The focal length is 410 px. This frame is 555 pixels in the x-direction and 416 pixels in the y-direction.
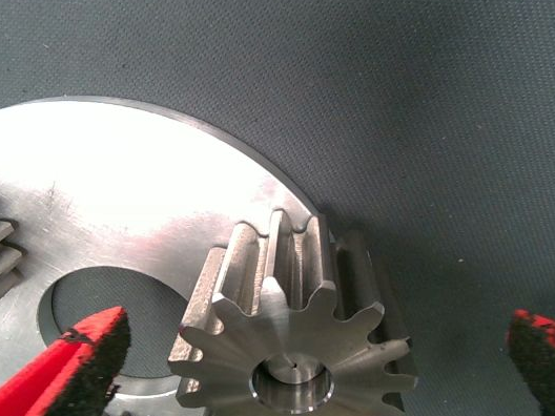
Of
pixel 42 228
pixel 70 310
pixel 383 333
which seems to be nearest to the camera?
pixel 383 333

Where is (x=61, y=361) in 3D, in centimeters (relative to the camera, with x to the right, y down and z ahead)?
(-3.9, 2.8, 7.3)

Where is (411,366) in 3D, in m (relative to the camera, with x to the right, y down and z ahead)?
(0.027, 0.032, 0.081)

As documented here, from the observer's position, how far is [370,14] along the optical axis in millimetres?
88

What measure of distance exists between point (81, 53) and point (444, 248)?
0.104 m

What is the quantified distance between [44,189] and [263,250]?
57 mm

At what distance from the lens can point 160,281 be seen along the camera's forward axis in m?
0.118

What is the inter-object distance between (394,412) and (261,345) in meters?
0.033

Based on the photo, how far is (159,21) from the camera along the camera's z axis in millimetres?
90

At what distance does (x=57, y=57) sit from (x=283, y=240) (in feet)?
0.220

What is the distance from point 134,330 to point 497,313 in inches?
4.44

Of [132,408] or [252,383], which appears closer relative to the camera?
[252,383]

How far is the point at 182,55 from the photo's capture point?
0.304 feet

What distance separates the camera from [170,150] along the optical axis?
95 millimetres

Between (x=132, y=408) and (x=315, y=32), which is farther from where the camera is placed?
(x=132, y=408)

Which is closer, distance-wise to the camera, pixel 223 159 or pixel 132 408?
pixel 223 159

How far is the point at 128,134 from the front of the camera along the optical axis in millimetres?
94

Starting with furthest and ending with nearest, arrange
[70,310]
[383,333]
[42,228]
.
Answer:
[70,310], [42,228], [383,333]

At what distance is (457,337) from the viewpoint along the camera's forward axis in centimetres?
12.4

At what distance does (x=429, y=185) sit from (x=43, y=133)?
95 mm

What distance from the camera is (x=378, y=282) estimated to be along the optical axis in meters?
0.091

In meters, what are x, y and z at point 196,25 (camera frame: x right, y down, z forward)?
(-0.018, -0.040, 0.090)

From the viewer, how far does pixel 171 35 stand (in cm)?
9.1
